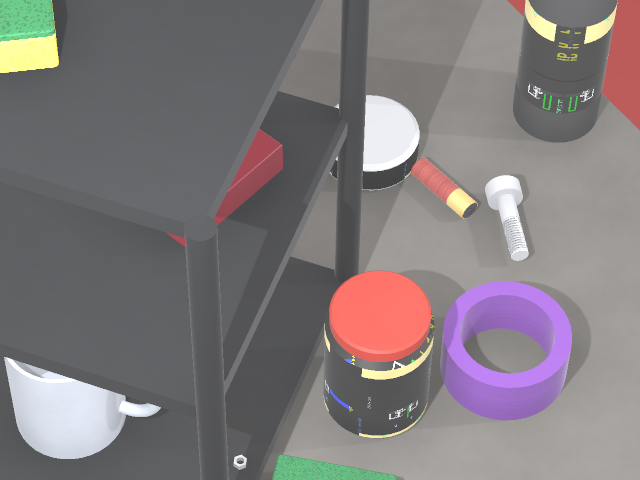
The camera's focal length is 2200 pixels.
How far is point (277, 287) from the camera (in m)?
1.820
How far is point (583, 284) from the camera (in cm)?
184.4
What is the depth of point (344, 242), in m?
1.778
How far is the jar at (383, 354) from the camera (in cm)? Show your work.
Physical span ≈ 8.3 cm
Edges: (324, 353), (431, 355)
Span in the image = √((431 − 324)² + (355 − 353)²) = 107 px
Distance from the camera = focal length × physical span ÷ span in the image = 2200 × 8.3 ÷ 107 = 170.7 cm
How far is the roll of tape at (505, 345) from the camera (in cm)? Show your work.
Physical span ≈ 11.3 cm
Edges: (499, 419), (512, 282)
Span in the image = √((512 − 499)² + (419 − 282)²) = 138 px
Distance from the camera = focal length × physical span ÷ span in the image = 2200 × 11.3 ÷ 138 = 180.1 cm
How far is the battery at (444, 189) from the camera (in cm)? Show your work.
Physical span ≈ 6.8 cm
Edges: (415, 163), (472, 213)
Span in the image = √((472 − 415)² + (213 − 163)²) = 76 px
Distance from the camera = focal length × physical span ÷ span in the image = 2200 × 6.8 ÷ 76 = 196.8 cm
